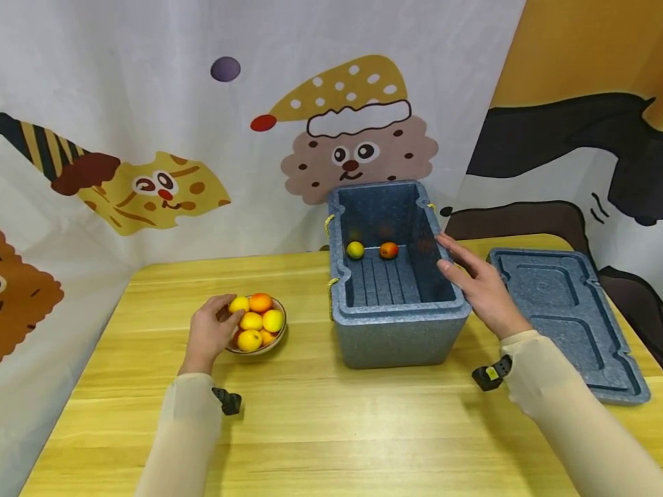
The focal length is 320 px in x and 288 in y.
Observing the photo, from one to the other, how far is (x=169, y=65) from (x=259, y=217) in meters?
0.32

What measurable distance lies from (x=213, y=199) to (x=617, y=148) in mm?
707

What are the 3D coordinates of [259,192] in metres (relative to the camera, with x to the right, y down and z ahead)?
(-0.133, -0.114, 0.595)

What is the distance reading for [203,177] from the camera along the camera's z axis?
1.823 ft

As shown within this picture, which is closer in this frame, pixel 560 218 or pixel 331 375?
pixel 331 375

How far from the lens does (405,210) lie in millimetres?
657

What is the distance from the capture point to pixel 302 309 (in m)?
0.67

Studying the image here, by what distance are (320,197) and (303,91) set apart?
0.739 feet

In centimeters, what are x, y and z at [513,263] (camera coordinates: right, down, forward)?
(37.5, 3.4, 67.1)

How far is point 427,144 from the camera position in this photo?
537 mm

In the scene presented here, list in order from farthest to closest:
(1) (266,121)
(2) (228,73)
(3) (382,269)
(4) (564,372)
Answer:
(3) (382,269) → (1) (266,121) → (2) (228,73) → (4) (564,372)

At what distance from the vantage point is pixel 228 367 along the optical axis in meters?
0.59

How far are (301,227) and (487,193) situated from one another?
38.0cm

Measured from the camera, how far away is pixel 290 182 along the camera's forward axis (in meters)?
0.58

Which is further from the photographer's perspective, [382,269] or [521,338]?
[382,269]

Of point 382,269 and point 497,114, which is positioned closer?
point 497,114

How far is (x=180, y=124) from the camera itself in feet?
1.54

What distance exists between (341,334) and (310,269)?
12.36 inches

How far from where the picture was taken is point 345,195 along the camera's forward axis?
614 mm

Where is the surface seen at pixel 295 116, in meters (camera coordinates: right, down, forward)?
(-0.052, -0.211, 0.466)

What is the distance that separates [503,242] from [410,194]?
0.29 m

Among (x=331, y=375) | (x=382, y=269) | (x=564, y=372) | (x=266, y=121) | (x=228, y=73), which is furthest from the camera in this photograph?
(x=382, y=269)

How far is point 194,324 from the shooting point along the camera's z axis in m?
0.51
